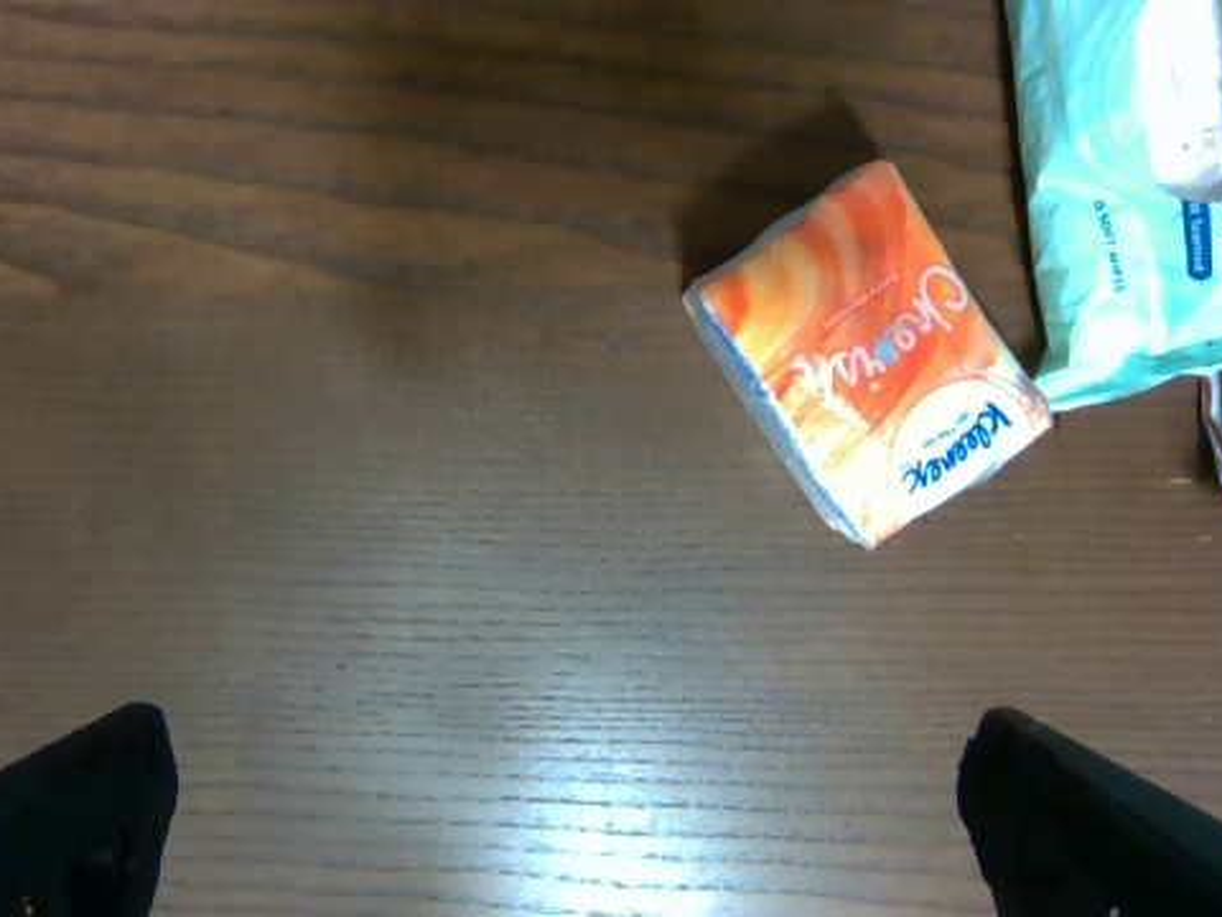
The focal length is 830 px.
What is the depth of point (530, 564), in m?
0.217
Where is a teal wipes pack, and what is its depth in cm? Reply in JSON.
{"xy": [1185, 284], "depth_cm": 17.9}
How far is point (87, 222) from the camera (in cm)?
20.2
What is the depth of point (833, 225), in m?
0.178
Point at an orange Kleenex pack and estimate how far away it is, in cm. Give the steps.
Position in the image: (897, 406)
Endpoints: (780, 224), (954, 494)
Apparent span = sqrt((954 - 780)^2 + (494 - 224)^2) = 321 px
Physical span: about 7.2 cm
Distance = focal length * physical span / apparent span = 830 * 7.2 / 321 = 18.6 cm
